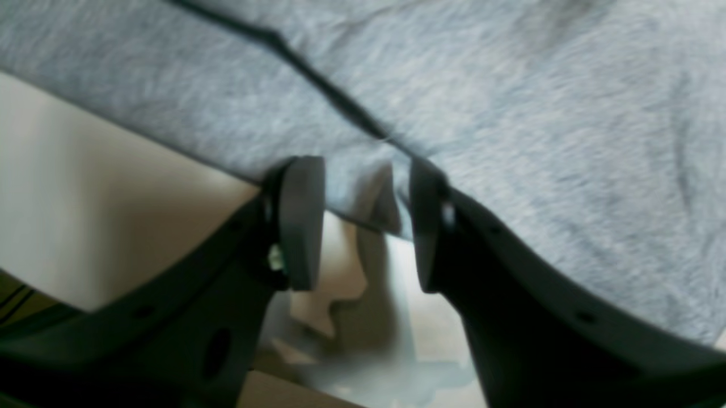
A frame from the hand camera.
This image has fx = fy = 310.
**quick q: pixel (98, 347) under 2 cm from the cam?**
Nope

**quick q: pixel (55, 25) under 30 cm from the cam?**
Yep

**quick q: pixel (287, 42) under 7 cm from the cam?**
Nope

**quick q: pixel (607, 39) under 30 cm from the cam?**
Yep

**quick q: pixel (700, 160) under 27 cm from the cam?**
Yep

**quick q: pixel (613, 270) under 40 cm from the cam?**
Yep

